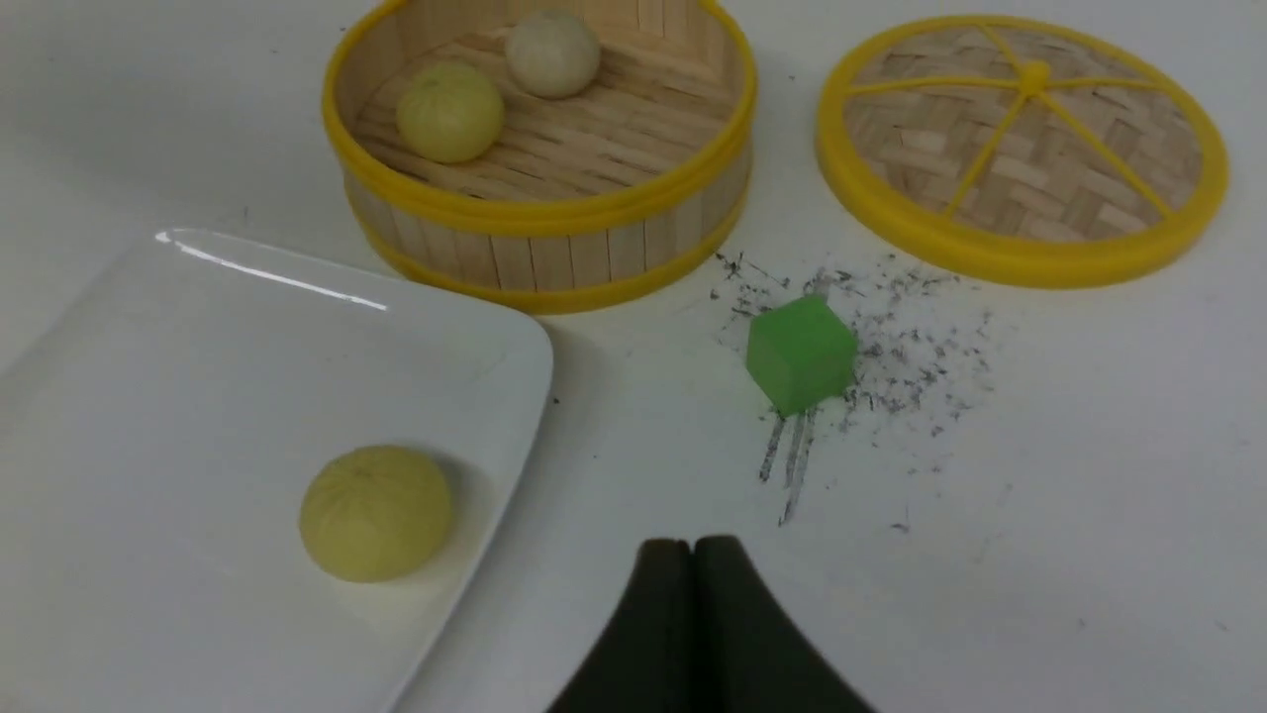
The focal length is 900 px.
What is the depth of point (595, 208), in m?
0.397
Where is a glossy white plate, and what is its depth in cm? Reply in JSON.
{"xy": [240, 359], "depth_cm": 42.2}
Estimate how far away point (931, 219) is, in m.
0.460
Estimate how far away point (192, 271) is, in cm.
45.8
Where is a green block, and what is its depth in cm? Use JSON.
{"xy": [803, 345], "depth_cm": 38.5}
